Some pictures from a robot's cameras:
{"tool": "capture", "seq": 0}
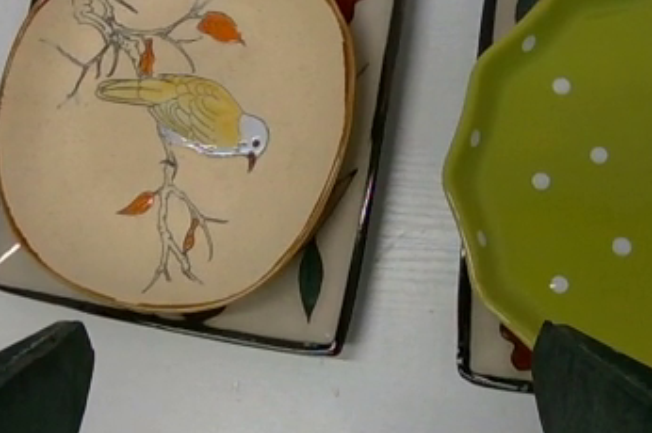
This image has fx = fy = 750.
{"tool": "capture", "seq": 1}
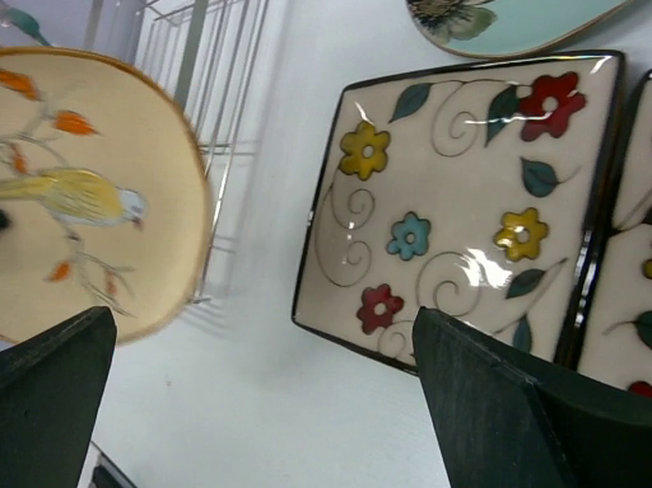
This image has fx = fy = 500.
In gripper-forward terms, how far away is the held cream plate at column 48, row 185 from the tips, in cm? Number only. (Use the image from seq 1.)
15.2

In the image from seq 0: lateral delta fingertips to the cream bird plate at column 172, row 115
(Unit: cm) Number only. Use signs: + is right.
-7.0

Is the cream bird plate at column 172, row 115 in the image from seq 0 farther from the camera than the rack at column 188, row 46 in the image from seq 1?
no

